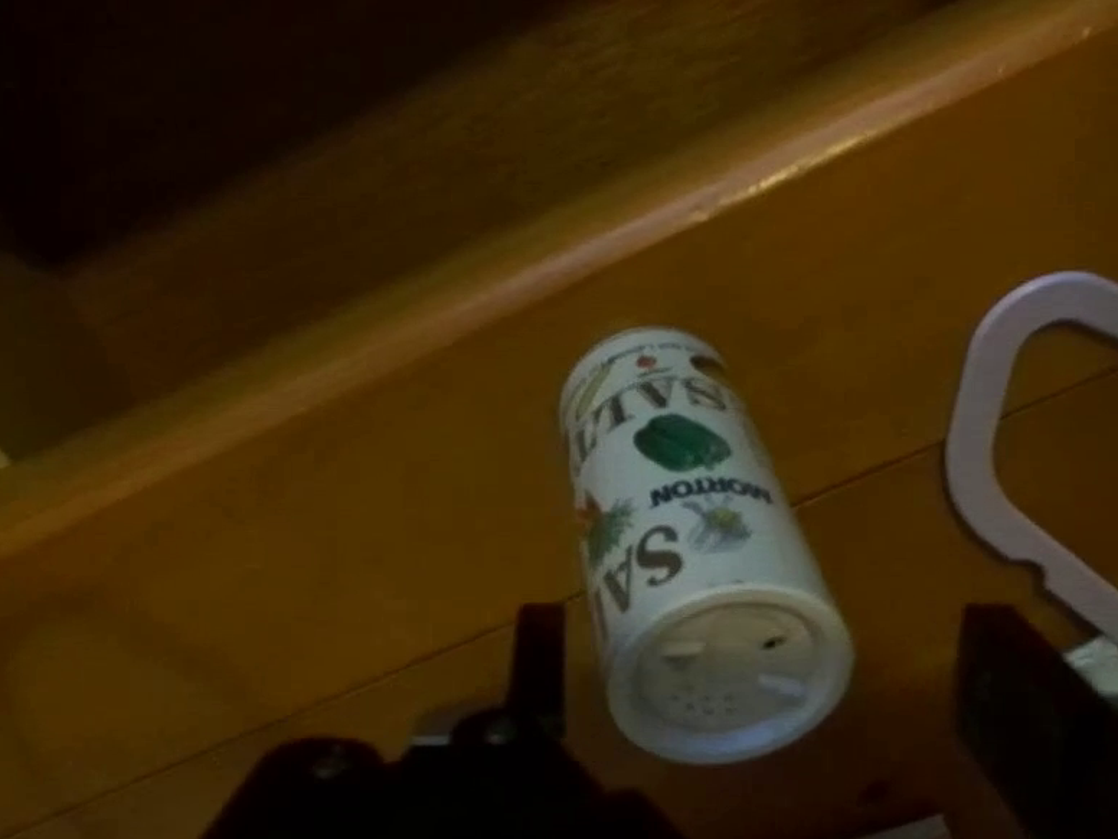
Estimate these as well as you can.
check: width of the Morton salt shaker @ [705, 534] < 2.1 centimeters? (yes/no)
no
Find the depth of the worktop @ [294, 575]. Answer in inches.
around 10 inches
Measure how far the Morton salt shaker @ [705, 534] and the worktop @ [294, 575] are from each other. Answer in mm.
around 134 millimeters
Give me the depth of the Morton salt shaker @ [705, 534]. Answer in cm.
around 17 centimeters
